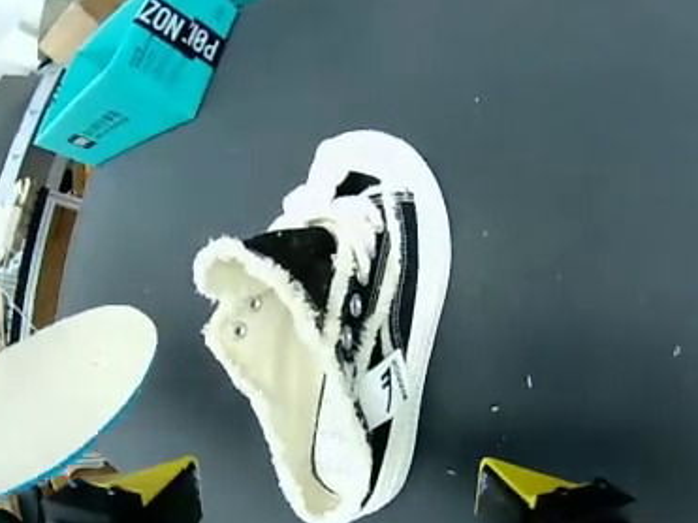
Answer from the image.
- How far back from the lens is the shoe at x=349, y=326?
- 18.6 cm
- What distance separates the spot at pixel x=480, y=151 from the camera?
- 26.5 cm
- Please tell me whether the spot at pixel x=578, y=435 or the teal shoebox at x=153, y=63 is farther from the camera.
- the teal shoebox at x=153, y=63
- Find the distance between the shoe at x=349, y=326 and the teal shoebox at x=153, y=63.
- 43.1 cm
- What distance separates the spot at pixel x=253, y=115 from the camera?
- 40.8 cm
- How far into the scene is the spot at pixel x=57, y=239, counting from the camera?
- 114.6 cm
